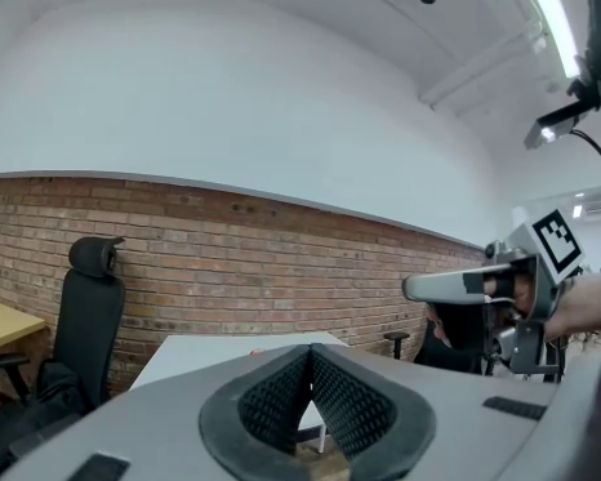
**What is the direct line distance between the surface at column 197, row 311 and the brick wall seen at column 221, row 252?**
They're about 29.3 cm apart.

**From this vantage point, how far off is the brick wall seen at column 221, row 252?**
Approximately 87.4 cm.

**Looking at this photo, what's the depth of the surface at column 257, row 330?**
It's about 87.9 cm away.

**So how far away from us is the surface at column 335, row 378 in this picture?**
It's roughly 7.7 cm from the lens.

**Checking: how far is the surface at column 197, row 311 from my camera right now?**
Roughly 79.7 cm.

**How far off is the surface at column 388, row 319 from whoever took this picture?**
It's 118.7 cm away.

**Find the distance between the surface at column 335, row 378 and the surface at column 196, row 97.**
I'd say 113.2 cm.

